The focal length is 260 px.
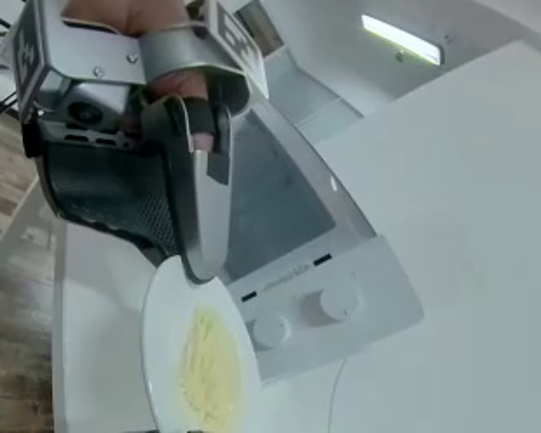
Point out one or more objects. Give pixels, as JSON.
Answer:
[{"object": "plate", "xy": [168, 332]}]

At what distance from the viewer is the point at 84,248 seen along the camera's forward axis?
0.773ft

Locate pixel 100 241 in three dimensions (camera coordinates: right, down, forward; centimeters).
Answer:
(-19.3, 2.0, 26.7)

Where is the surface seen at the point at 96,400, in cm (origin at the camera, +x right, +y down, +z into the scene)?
(-13.0, 14.0, 14.1)

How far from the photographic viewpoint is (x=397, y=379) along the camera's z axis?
545 mm

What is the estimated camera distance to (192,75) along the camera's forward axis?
0.144 metres

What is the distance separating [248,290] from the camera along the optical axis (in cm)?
34.4

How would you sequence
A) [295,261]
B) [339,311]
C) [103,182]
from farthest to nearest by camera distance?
[295,261], [339,311], [103,182]

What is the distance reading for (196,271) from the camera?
15.0 centimetres

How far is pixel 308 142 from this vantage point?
0.417 m

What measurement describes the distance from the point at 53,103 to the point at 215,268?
0.127 meters

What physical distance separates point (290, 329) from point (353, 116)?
394.9 cm

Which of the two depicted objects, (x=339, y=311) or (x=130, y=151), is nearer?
(x=130, y=151)

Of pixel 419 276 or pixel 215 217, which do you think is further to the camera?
pixel 419 276

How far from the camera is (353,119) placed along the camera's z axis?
3750 mm

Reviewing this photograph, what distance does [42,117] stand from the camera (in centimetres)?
11.5

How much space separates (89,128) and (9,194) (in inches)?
49.70

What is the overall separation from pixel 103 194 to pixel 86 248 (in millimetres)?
140
